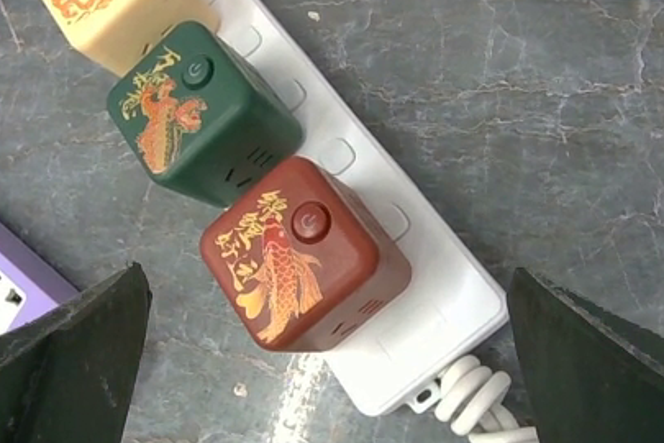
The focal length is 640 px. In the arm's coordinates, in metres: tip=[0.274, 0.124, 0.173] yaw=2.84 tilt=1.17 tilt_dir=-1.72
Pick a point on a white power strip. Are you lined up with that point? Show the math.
White power strip: pixel (450, 309)
Spot straight below the gripper: (433, 327)
Gap right in the image ≈ 0.007 m
Gap up in the image ≈ 0.006 m
Image right, in the arm's axes = (cos(yaw), sin(yaw)) = (cos(2.84), sin(2.84)) = (-0.955, 0.297)
Image up, in the arm's axes = (-sin(yaw), cos(yaw)) = (-0.297, -0.955)
Move = gap right × image right + gap up × image up = 0.007 × (-0.955, 0.297) + 0.006 × (-0.297, -0.955) = (-0.008, -0.004) m
Target = tip + move = (0.274, 0.124) + (-0.008, -0.004) = (0.266, 0.120) m
Length of the move = √((-0.008)² + (-0.004)²) = 0.009 m
Lined up (within 0.02 m)? 0.009 < 0.02, so yes
